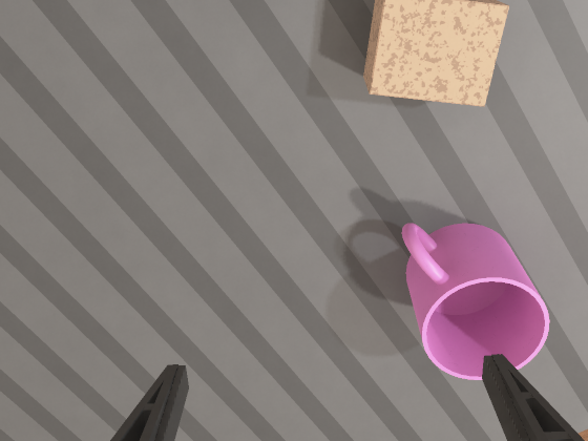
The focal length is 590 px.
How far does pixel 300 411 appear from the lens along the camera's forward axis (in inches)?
21.23

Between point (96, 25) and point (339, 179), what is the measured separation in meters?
0.196

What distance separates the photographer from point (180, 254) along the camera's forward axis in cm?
46.9

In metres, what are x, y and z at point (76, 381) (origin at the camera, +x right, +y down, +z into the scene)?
(-0.192, 0.142, 0.531)

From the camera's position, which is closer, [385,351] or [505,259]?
[505,259]

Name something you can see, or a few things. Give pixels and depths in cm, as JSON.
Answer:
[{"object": "mug", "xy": [475, 307], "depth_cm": 47.9}, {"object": "box", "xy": [433, 44], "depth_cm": 34.5}]

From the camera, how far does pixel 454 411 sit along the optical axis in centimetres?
53.4

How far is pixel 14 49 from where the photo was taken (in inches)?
15.80

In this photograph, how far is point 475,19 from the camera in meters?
0.338

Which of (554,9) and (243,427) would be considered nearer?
(554,9)

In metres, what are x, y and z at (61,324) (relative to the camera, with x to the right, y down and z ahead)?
(-0.195, 0.088, 0.503)

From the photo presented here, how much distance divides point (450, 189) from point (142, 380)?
1.025 ft

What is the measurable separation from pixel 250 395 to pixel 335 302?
0.406 feet

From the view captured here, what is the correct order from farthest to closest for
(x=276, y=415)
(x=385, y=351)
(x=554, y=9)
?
(x=276, y=415)
(x=385, y=351)
(x=554, y=9)

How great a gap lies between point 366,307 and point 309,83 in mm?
190

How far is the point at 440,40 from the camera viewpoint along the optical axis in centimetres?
34.4

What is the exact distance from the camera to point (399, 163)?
429 millimetres

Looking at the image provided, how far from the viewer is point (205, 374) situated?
523 millimetres
